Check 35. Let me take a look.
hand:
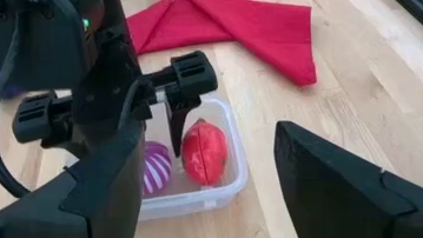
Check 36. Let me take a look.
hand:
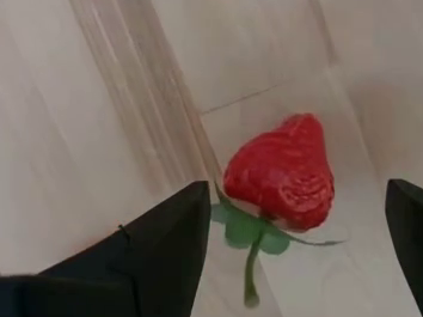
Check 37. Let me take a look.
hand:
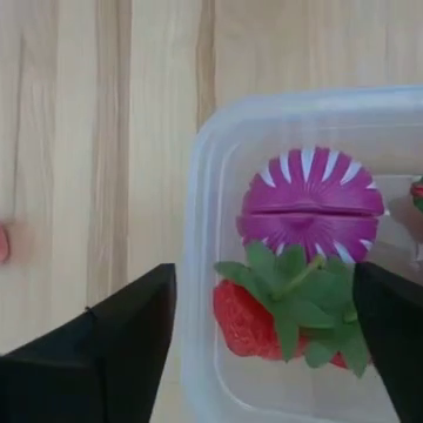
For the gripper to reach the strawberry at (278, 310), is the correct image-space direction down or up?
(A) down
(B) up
(A) down
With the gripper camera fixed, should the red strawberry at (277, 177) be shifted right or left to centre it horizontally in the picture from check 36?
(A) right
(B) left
(B) left
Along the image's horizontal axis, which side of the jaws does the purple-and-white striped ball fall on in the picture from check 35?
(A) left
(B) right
(A) left
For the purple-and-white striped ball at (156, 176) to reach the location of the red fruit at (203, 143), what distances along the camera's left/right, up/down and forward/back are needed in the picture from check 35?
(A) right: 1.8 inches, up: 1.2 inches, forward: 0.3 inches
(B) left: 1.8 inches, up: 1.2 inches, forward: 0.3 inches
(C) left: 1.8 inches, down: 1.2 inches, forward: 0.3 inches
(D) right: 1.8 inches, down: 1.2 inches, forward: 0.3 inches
(A) right: 1.8 inches, up: 1.2 inches, forward: 0.3 inches
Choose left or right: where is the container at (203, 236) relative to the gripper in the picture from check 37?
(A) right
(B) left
(B) left
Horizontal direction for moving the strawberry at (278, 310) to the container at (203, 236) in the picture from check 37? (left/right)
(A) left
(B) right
(A) left
